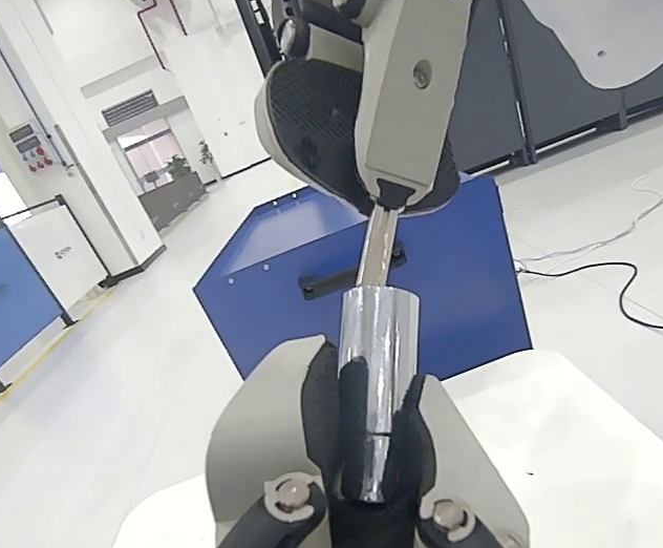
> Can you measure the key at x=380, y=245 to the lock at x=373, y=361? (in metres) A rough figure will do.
0.03 metres
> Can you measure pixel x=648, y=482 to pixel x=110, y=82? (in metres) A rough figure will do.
8.14 metres
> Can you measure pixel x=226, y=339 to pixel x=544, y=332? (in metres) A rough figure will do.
1.47 metres
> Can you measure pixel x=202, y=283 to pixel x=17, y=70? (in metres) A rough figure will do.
5.66 metres
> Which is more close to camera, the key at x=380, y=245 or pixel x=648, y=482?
the key at x=380, y=245
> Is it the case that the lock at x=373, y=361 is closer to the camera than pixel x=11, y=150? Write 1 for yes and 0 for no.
1
